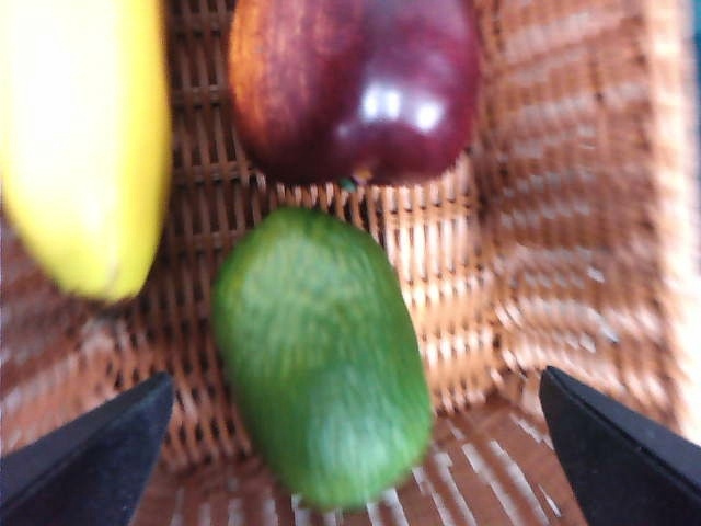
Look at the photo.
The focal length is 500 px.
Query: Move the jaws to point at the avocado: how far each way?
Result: I'd say 9 millimeters left and 9 millimeters up.
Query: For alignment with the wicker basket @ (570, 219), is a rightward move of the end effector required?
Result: Yes
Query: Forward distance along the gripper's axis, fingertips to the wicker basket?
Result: 39 millimeters or so.
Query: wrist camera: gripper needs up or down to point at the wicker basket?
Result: Move up in the image.
